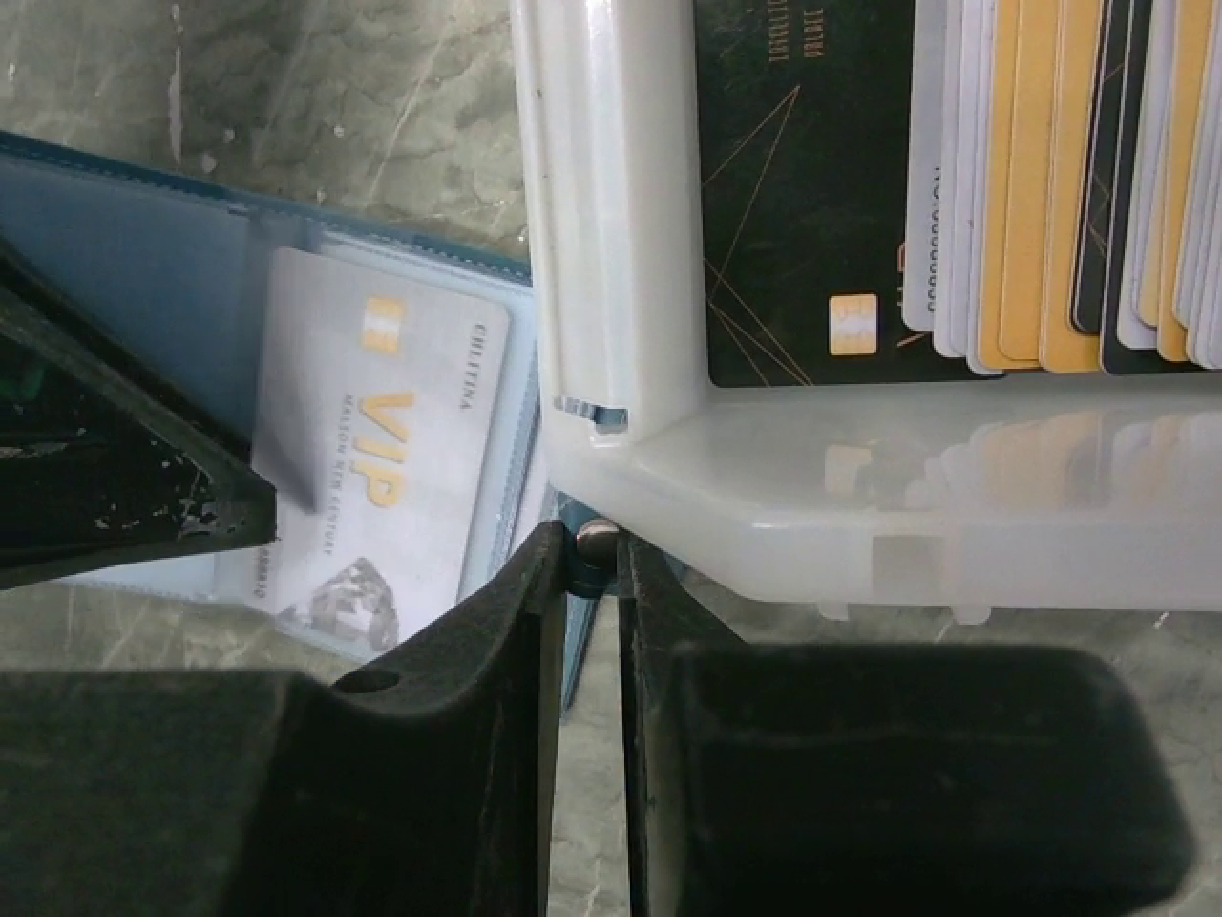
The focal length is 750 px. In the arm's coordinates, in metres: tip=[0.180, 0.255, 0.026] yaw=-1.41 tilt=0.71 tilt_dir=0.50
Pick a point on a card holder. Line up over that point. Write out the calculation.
Card holder: pixel (159, 253)
Where the gripper would land: (609, 538)
Gap right in the image ≈ -0.099 m
Gap up in the image ≈ 0.056 m
Image right, in the arm's axes = (cos(yaw), sin(yaw)) = (cos(-1.41), sin(-1.41)) = (0.160, -0.987)
Image up, in the arm's axes = (-sin(yaw), cos(yaw)) = (0.987, 0.160)
Move = gap right × image right + gap up × image up = -0.099 × (0.160, -0.987) + 0.056 × (0.987, 0.160) = (0.039, 0.107) m
Target = tip + move = (0.180, 0.255) + (0.039, 0.107) = (0.219, 0.362) m
Distance to move = √(0.039² + 0.107²) = 0.114 m
Lined up already (within 0.02 m)? 0.114 ≥ 0.02, so no
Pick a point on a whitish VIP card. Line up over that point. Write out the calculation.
Whitish VIP card: pixel (379, 362)
Where the gripper would land: (609, 538)
Gap right in the image ≈ -0.051 m
Gap up in the image ≈ 0.034 m
Image right, in the arm's axes = (cos(yaw), sin(yaw)) = (cos(-1.41), sin(-1.41)) = (0.160, -0.987)
Image up, in the arm's axes = (-sin(yaw), cos(yaw)) = (0.987, 0.160)
Move = gap right × image right + gap up × image up = -0.051 × (0.160, -0.987) + 0.034 × (0.987, 0.160) = (0.025, 0.056) m
Target = tip + move = (0.180, 0.255) + (0.025, 0.056) = (0.205, 0.311) m
Distance to move = √(0.025² + 0.056²) = 0.061 m
Lined up already (within 0.02 m)? 0.061 ≥ 0.02, so no
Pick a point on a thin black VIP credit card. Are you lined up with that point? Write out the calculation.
Thin black VIP credit card: pixel (804, 85)
Where the gripper would land: (609, 538)
Gap right in the image ≈ 0.033 m
Gap up in the image ≈ 0.084 m
Image right, in the arm's axes = (cos(yaw), sin(yaw)) = (cos(-1.41), sin(-1.41)) = (0.160, -0.987)
Image up, in the arm's axes = (-sin(yaw), cos(yaw)) = (0.987, 0.160)
Move = gap right × image right + gap up × image up = 0.033 × (0.160, -0.987) + 0.084 × (0.987, 0.160) = (0.088, -0.019) m
Target = tip + move = (0.180, 0.255) + (0.088, -0.019) = (0.268, 0.236) m
Distance to move = √(0.088² + (-0.019)²) = 0.090 m
Lined up (within 0.02 m)? 0.090 ≥ 0.02, so no
